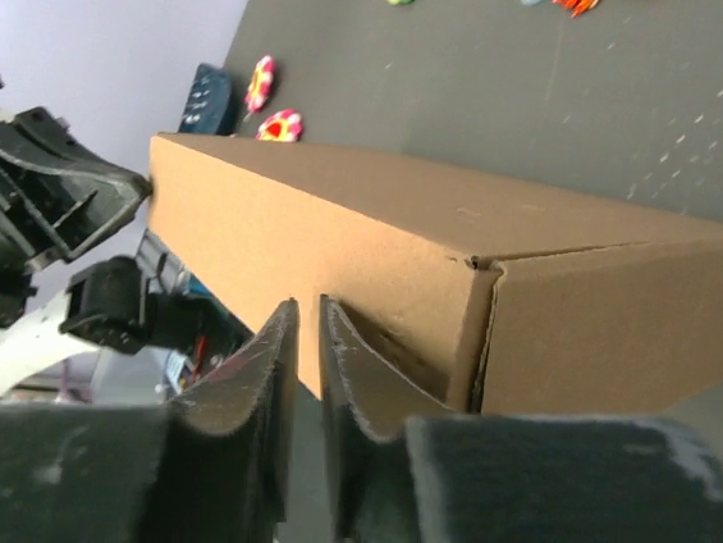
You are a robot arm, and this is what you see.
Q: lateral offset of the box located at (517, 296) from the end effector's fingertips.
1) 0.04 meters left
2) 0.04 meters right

2)

